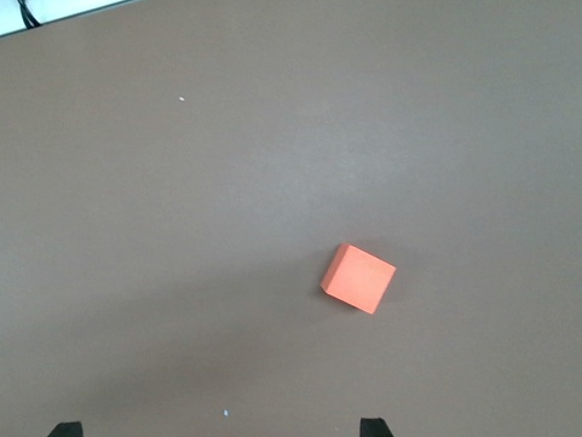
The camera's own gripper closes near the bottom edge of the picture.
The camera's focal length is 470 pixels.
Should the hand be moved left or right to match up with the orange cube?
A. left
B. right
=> B
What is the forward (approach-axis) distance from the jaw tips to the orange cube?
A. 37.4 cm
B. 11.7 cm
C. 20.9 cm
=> A
